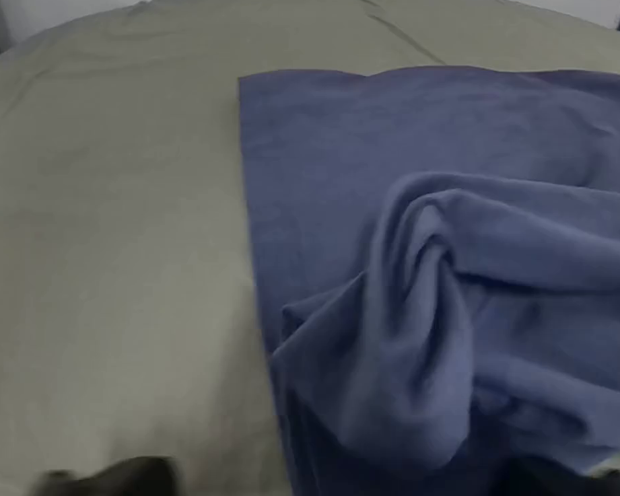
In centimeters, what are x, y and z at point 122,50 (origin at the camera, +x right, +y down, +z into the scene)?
(-23.3, -24.7, 40.3)

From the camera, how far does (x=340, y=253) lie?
152 mm

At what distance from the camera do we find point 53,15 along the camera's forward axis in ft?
2.723

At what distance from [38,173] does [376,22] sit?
393 mm

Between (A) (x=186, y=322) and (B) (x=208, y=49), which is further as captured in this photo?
(B) (x=208, y=49)

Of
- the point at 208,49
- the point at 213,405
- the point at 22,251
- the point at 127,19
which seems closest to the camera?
the point at 213,405

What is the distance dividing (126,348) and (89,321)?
0.024 m

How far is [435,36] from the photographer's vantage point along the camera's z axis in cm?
37.2

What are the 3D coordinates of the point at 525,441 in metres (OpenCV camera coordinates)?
(0.062, 0.055, 0.089)

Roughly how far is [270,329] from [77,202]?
14.2 cm

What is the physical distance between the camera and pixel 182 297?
0.467ft

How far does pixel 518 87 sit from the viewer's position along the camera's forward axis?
0.839 ft

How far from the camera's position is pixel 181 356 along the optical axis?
0.125 meters

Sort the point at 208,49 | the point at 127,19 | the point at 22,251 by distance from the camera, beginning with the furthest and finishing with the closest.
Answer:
1. the point at 127,19
2. the point at 208,49
3. the point at 22,251

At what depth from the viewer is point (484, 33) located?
1.317ft

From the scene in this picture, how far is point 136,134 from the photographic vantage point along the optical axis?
9.21 inches

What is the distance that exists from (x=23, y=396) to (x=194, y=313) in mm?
79

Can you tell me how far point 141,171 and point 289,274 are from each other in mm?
118

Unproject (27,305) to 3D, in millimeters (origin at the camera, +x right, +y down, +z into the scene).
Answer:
(-130, 22, 144)

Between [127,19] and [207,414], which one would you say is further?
[127,19]

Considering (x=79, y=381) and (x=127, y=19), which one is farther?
(x=127, y=19)

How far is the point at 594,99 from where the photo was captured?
0.818ft

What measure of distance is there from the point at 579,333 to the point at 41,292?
0.722 feet
